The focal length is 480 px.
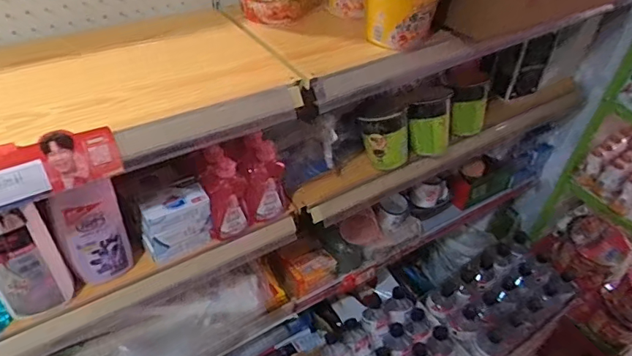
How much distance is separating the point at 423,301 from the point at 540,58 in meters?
0.62

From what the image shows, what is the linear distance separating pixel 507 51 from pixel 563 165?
509mm

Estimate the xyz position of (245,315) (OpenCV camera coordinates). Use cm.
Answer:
(-13.7, 26.6, 93.2)

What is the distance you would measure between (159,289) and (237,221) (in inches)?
7.98

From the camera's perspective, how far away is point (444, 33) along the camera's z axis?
2.794ft

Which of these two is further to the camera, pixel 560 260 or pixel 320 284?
pixel 560 260

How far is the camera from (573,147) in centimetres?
136.7

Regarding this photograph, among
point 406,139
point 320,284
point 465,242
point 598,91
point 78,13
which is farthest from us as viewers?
point 465,242

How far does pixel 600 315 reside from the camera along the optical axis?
50.24 inches

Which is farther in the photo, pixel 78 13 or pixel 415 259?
pixel 415 259

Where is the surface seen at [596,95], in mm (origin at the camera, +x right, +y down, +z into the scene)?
(711, -209, 1219)

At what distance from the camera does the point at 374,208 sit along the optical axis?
3.766ft

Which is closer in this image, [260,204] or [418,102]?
[260,204]

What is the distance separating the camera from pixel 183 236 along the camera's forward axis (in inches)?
29.95

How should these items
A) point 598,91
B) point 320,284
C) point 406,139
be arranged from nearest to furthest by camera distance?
point 406,139 < point 320,284 < point 598,91

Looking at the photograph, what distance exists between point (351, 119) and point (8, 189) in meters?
0.65

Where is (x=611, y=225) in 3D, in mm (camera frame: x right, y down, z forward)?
(783, 127, 1273)

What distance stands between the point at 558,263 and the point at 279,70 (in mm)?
943

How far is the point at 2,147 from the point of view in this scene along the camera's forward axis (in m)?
0.51

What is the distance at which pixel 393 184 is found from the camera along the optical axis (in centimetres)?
113.6

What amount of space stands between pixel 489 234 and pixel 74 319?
4.135 ft

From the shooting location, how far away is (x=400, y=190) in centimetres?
118.1

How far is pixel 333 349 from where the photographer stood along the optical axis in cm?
105.0
